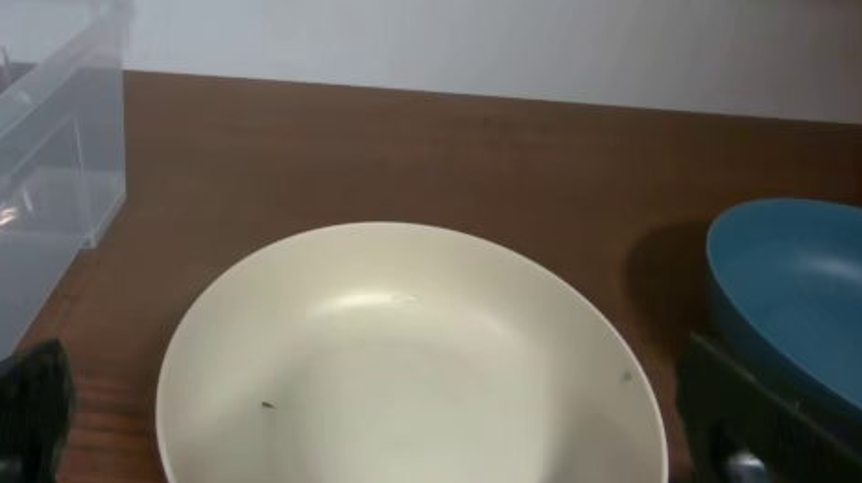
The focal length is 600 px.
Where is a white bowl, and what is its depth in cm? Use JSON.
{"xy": [392, 360], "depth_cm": 30.8}
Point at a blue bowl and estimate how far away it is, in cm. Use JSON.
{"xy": [831, 273], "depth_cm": 39.0}
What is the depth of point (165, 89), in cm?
58.9
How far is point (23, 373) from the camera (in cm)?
8.5
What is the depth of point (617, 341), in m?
0.267
